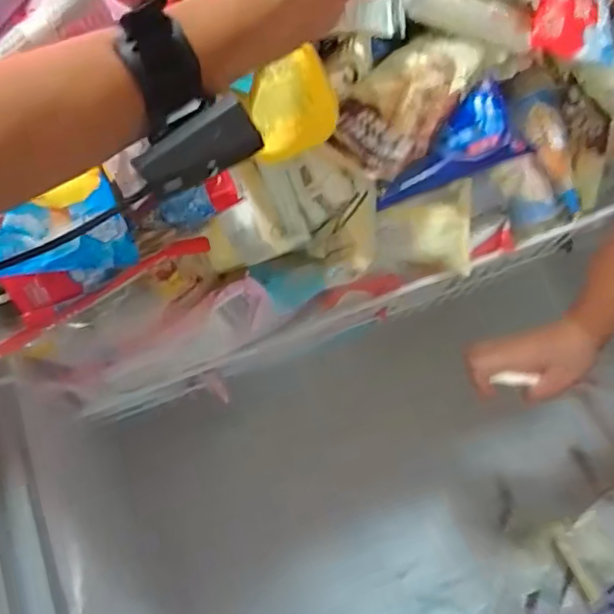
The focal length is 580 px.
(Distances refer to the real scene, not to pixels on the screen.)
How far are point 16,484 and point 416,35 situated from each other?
1.555 ft

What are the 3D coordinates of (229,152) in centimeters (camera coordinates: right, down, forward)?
(-4.3, -8.5, 31.2)

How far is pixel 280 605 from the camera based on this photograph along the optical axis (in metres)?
0.730

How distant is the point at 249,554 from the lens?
74.8 cm

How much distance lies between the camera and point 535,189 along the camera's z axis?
1.850 feet

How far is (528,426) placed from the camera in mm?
772

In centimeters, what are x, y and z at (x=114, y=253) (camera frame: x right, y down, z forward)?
(-13.2, -3.7, 38.7)

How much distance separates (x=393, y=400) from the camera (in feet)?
2.638

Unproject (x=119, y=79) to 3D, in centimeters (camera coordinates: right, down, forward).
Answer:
(-9.7, -11.7, 28.4)

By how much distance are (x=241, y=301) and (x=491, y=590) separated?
1.670ft

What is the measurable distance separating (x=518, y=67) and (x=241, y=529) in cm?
61.3

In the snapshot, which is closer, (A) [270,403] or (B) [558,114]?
(B) [558,114]

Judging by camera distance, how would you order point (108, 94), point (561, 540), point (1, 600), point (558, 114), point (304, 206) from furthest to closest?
point (561, 540) > point (558, 114) > point (304, 206) > point (1, 600) > point (108, 94)

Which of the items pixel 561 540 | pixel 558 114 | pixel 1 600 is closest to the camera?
pixel 1 600

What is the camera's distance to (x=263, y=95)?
1.400 ft

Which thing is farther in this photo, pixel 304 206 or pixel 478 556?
pixel 478 556

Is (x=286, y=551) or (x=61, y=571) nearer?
(x=61, y=571)

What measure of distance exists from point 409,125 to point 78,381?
1.110 feet

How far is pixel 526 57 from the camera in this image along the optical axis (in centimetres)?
52.8

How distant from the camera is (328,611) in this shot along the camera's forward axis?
73.4 centimetres

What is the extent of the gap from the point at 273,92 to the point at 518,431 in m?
0.553

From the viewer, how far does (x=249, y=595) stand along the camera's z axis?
728 millimetres

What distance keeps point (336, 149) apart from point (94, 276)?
0.206 meters
